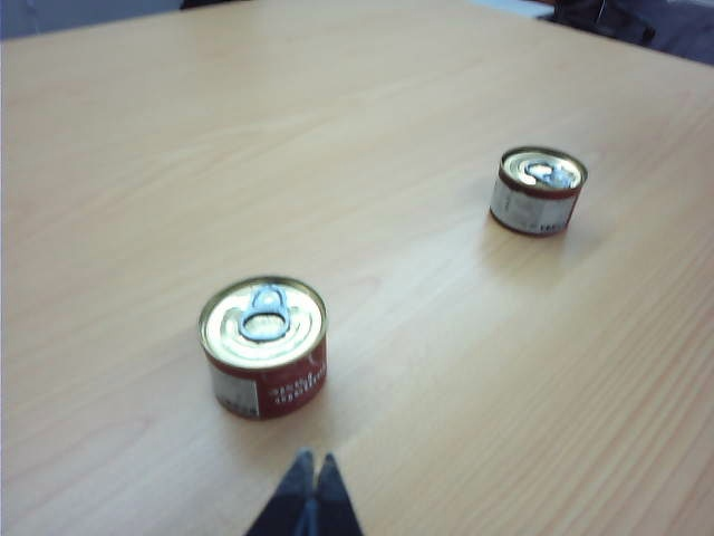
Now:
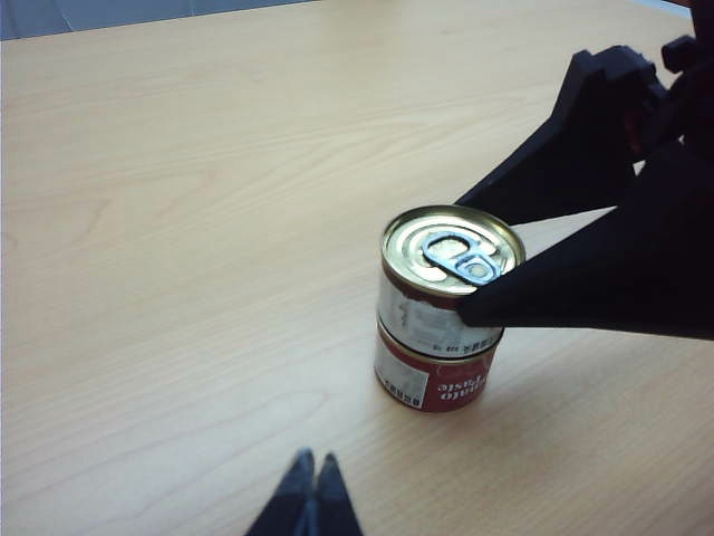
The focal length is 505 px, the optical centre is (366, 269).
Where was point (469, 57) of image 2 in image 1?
[311, 62]
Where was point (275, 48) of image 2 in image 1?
[108, 66]
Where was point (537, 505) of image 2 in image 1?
[361, 485]
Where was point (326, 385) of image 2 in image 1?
[153, 410]
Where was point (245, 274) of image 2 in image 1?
[66, 307]
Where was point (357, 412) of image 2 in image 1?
[185, 431]
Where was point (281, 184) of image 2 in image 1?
[110, 207]
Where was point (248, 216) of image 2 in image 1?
[71, 245]
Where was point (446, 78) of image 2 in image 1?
[288, 84]
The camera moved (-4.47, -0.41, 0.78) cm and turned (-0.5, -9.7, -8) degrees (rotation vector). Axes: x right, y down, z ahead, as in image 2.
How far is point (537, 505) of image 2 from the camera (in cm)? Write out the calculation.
In image 1: (361, 485)
Lens distortion: small
Without the rotation = (361, 485) rotated by (0.5, 9.7, 8) degrees = (417, 485)
Disparity in x = 417 - 537 = -120 px
Pixels from centre = 417 - 366 = 51 px
Depth = (focal length * move right - pixels from centre * move ahead) / disparity = (505 * (-4.47) - 51 * 0.78) / (-120) = (-2257.35 - 39.78) / (-120) = -2297.13 / (-120) = 19.1 cm
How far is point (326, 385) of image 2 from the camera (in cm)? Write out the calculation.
In image 1: (153, 410)
Lens distortion: small
Without the rotation = (153, 410) rotated by (0.5, 9.7, 8) degrees = (232, 374)
Disparity in x = 232 - 326 = -94 px
Pixels from centre = 232 - 366 = -134 px
Depth = (focal length * move right - pixels from centre * move ahead) / disparity = (505 * (-4.47) - (-134) * 0.78) / (-94) = (-2257.35 - (-104.52)) / (-94) = -2152.83 / (-94) = 22.9 cm
